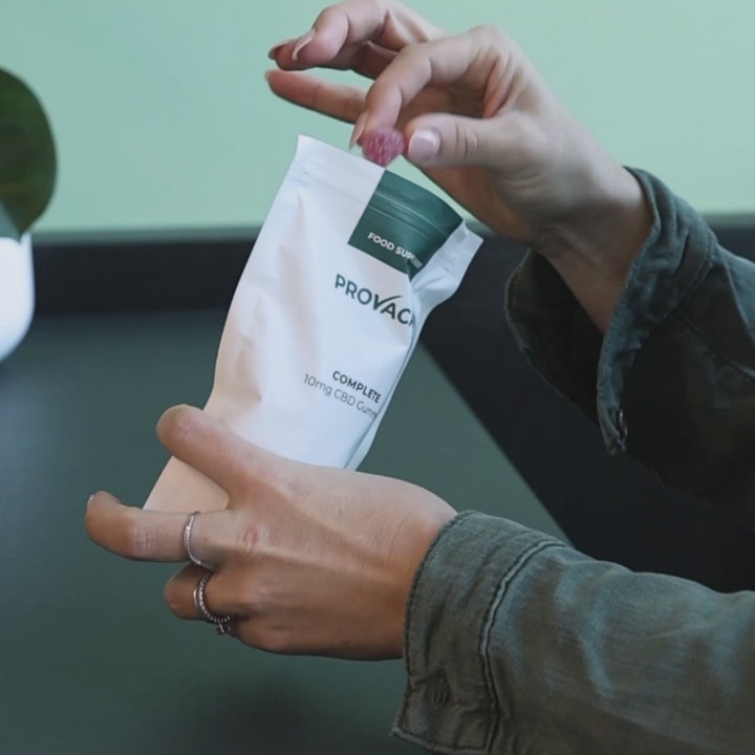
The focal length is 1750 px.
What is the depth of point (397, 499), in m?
0.714
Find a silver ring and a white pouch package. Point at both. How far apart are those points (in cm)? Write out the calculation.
Silver ring: at (206, 611), depth ≈ 71.0 cm
White pouch package: at (327, 316), depth ≈ 71.5 cm
Difference across the image ≈ 13.0 cm
Depth difference = 71.5 − 71.0 = 0.5 cm
Straight-line distance = √(difference across the image² + depth difference²) = √(13.0² + 0.5²) = 13.0 cm
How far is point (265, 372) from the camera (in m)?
0.712
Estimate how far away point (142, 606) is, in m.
0.784
